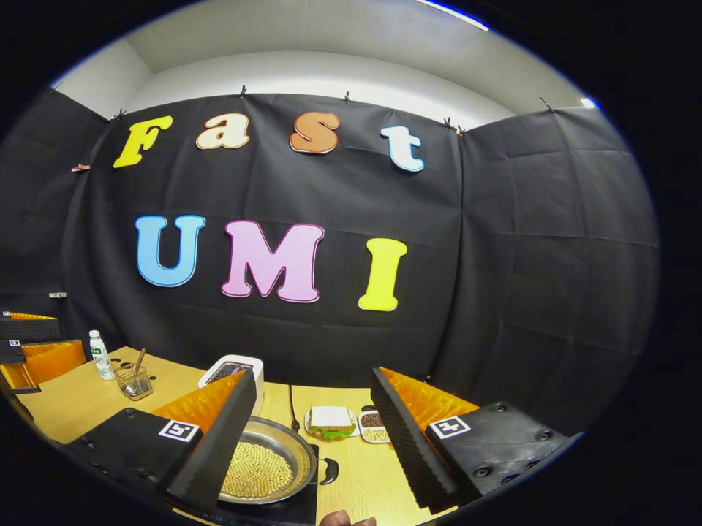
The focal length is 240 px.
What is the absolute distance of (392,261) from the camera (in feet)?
2.99

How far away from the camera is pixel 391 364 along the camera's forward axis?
912 millimetres

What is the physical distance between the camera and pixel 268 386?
25.56 inches

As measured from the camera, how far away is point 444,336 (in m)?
0.97

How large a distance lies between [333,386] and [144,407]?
2.373 ft

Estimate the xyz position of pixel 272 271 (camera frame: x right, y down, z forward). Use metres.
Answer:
(-0.276, 0.033, 0.799)

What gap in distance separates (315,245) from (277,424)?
2.156 ft

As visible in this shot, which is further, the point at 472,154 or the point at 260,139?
the point at 472,154

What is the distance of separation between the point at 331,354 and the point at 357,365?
0.420 ft

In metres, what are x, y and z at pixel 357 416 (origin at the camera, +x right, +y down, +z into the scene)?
(0.041, 0.478, 0.528)

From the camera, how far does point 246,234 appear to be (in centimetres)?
78.0

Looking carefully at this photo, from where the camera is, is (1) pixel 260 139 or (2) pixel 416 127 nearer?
(1) pixel 260 139

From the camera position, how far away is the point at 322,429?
41.9 centimetres

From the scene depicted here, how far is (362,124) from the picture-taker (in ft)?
3.04

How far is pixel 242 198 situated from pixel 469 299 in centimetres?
103.2

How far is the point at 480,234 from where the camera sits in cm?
94.4

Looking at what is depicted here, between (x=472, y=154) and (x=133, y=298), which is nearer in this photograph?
(x=133, y=298)

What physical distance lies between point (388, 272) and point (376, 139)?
0.67m

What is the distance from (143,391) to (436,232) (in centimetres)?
125.7

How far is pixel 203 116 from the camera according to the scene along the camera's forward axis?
731 millimetres

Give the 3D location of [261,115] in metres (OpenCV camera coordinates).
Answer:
(-0.358, -0.756, 0.798)
